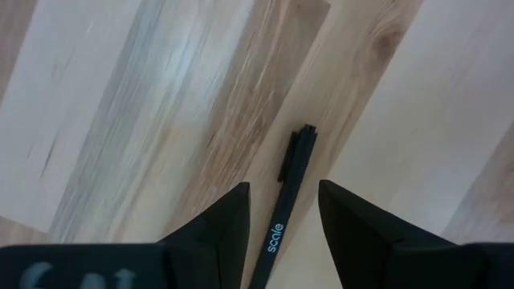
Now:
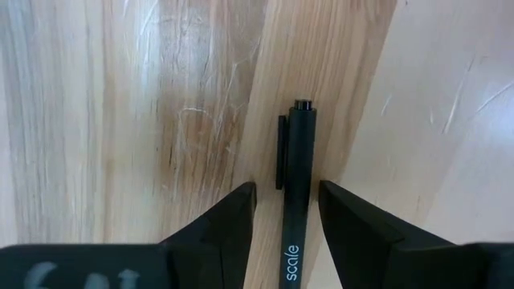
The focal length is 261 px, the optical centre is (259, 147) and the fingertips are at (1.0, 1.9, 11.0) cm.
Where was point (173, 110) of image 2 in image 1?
[224, 108]
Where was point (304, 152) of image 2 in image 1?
[303, 160]
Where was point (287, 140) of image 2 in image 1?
[294, 149]
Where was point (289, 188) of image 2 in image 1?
[287, 180]
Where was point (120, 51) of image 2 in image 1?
[203, 65]
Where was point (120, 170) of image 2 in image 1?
[171, 140]
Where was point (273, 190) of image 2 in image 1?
[275, 182]
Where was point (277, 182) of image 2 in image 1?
[279, 177]
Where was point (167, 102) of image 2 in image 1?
[222, 102]
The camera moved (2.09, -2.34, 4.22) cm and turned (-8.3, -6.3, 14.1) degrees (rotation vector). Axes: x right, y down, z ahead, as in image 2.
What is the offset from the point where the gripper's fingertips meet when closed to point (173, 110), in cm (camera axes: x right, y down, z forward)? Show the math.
In image 1: (224, 108)
Lens distortion: small
Corrected for the turn = (224, 108) rotated by (8.3, 6.3, -14.1) degrees = (239, 76)
Disparity in x = 239 - 173 = 66 px
Pixels from centre = 239 - 259 = -20 px
Depth = (focal length · move right - pixels from centre · move ahead) / disparity = (261 · 2.09 - (-20) · 4.22) / 66 = (545.49 - (-84.4)) / 66 = 629.89 / 66 = 9.5 cm
Right of the camera = (x - centre x) · depth / focal length = (173 - 259) · 9.5 / 261 = -3.1 cm
Down from the camera = (y - centre y) · depth / focal length = (110 - 147) · 9.5 / 261 = -1.3 cm
Offset = (right, down, depth) - fingertips = (-3.1, -1.3, 9.5) - (1.0, 1.9, 11.0) = (-4.1, -3.2, -1.5) cm
Is that point where the fingertips would close? no
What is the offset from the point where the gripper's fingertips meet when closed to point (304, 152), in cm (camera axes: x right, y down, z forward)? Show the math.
In image 1: (303, 160)
Lens distortion: small
Corrected for the turn = (303, 160) rotated by (8.3, 6.3, -14.1) degrees = (331, 107)
Disparity in y = 107 - 152 = -45 px
Pixels from centre = 107 - 147 = -40 px
Depth = (focal length · move down - pixels from centre · move ahead) / disparity = (261 · (-2.34) - (-40) · 4.22) / (-45) = (-610.74 - (-168.8)) / (-45) = -441.94 / (-45) = 9.8 cm
Right of the camera = (x - centre x) · depth / focal length = (304 - 259) · 9.8 / 261 = 1.7 cm
Down from the camera = (y - centre y) · depth / focal length = (152 - 147) · 9.8 / 261 = 0.2 cm
Offset = (right, down, depth) - fingertips = (1.7, 0.2, 9.8) - (1.0, 1.9, 11.0) = (0.7, -1.7, -1.2) cm
Is that point where the fingertips would close? no
